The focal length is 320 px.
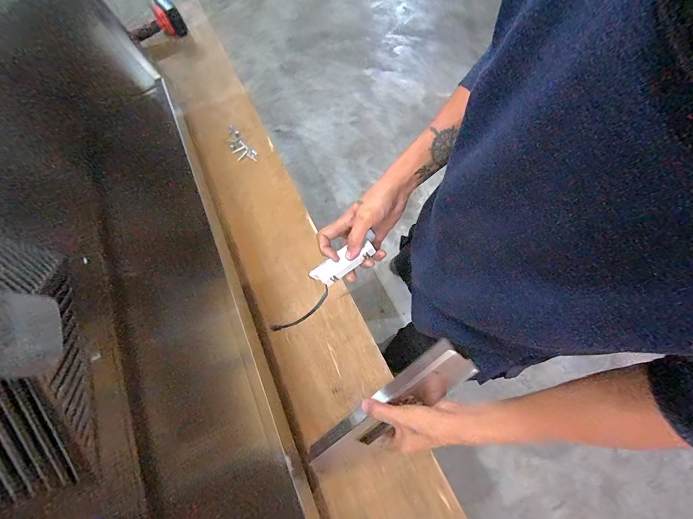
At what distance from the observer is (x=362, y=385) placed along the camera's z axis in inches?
23.54

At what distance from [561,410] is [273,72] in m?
1.927

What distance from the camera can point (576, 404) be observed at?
1.141 ft

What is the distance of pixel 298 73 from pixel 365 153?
62.2cm

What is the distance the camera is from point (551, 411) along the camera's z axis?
358 millimetres

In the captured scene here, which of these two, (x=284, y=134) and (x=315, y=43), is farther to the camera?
(x=315, y=43)

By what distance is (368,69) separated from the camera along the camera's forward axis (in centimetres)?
178.9

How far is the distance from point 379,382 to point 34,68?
2.708 ft

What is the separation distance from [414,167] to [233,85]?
0.670 meters

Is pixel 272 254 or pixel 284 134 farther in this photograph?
pixel 284 134

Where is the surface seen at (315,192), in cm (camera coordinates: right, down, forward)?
(-15.4, -33.3, 159.8)

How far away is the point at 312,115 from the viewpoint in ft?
5.476

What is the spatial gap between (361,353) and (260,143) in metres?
0.541

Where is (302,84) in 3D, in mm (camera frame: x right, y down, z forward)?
(-234, -937, 1736)

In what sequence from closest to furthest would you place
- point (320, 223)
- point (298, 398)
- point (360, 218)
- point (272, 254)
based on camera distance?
point (360, 218)
point (298, 398)
point (272, 254)
point (320, 223)

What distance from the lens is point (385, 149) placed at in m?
1.606

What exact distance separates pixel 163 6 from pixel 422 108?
47.15 inches

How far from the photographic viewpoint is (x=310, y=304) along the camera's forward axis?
0.664 m

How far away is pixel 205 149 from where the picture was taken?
0.753 meters

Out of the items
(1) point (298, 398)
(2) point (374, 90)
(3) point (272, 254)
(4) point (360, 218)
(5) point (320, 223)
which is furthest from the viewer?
(2) point (374, 90)

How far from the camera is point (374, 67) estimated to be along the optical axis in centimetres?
180.4

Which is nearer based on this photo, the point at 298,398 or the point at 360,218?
the point at 360,218

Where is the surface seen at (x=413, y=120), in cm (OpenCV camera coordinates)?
(33.9, -70.8, 164.8)
